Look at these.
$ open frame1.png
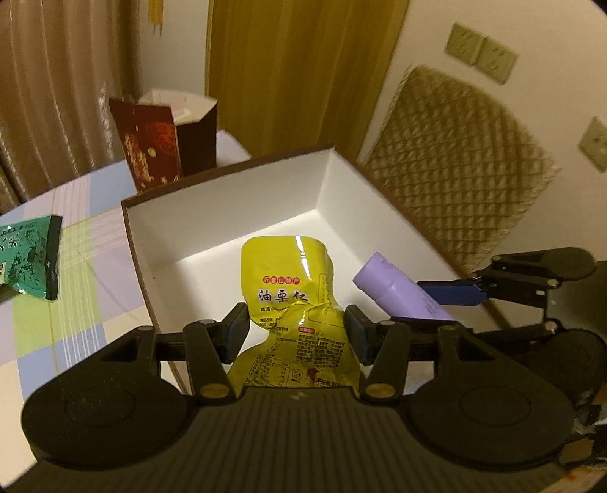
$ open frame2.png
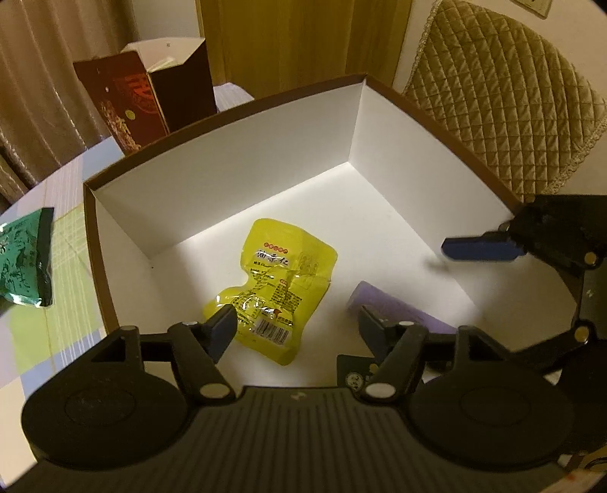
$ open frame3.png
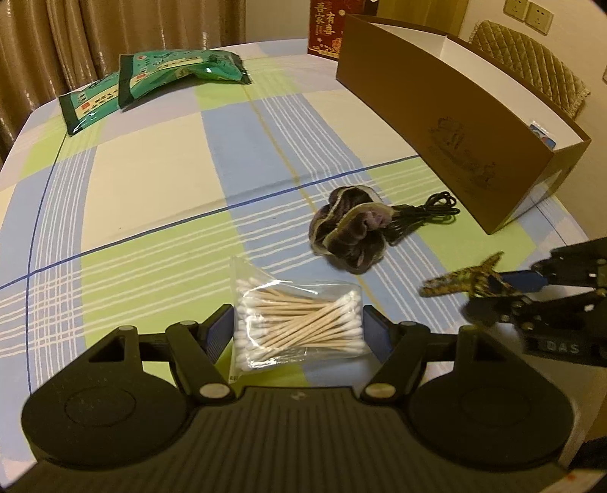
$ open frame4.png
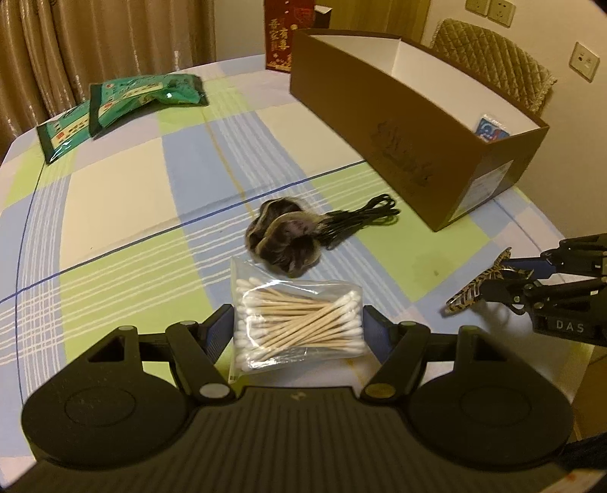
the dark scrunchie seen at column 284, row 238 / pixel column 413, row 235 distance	14.2 cm
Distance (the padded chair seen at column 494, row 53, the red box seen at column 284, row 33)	62.1 cm
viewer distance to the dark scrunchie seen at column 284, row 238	20.6 cm
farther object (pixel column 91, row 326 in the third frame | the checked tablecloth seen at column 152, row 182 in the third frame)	the checked tablecloth seen at column 152, row 182 in the third frame
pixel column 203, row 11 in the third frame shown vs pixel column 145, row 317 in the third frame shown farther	pixel column 203, row 11 in the third frame shown
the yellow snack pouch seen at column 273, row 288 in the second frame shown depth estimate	22.0 cm
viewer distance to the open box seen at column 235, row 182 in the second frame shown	23.6 cm
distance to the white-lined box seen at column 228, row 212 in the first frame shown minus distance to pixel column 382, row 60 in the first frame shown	-30.7 cm
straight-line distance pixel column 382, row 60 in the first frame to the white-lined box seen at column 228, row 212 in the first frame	61.9 cm
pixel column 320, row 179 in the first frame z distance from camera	35.9 cm
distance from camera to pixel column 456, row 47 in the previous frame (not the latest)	38.1 cm
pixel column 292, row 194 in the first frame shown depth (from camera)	34.9 cm
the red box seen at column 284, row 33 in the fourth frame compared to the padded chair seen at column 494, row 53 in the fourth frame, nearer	the red box
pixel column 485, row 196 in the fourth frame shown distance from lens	28.4 cm
